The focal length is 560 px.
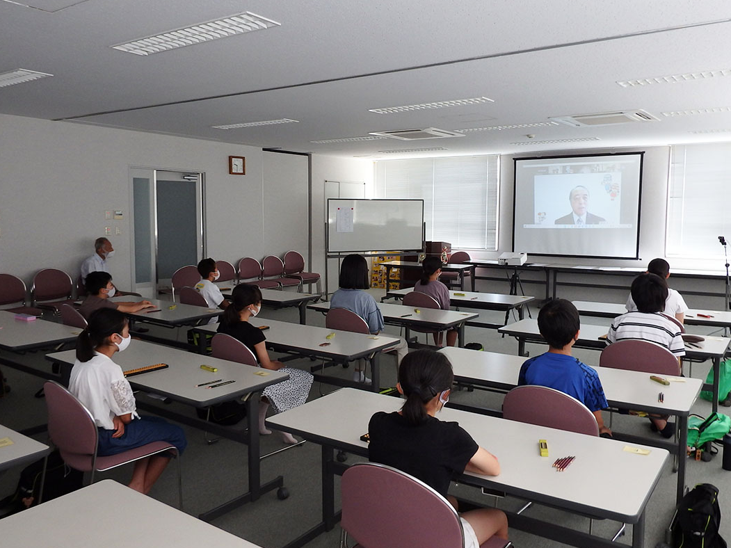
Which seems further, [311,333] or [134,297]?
[134,297]

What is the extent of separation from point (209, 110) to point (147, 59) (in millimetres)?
2088

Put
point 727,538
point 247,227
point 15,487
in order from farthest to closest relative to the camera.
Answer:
point 247,227 > point 15,487 > point 727,538

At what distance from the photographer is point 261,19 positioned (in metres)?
3.31

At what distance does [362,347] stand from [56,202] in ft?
17.4

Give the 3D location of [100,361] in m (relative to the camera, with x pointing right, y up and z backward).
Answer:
(-1.33, -0.44, -2.84)

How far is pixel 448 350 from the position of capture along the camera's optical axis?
153 inches

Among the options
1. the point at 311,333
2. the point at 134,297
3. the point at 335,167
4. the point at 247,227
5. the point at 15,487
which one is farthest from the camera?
the point at 335,167

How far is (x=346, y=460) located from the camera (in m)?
3.79

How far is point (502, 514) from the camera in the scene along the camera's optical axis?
220 centimetres

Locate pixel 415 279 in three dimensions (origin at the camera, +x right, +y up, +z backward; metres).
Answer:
(0.98, -0.10, -10.92)

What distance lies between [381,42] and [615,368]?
2.59m

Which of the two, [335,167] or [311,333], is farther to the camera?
[335,167]

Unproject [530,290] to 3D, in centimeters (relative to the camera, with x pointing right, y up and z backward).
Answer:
(315, -31, -1063)

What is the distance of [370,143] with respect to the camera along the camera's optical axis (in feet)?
30.6

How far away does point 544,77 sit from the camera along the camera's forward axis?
4.63 m

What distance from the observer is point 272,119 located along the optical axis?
6.92 metres

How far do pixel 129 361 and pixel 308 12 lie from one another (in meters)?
2.41

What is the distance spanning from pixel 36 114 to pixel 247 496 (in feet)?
18.9

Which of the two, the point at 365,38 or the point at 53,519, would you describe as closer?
the point at 53,519

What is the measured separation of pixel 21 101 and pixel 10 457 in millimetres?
5049

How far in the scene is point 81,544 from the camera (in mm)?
1611

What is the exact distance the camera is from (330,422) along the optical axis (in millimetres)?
2532
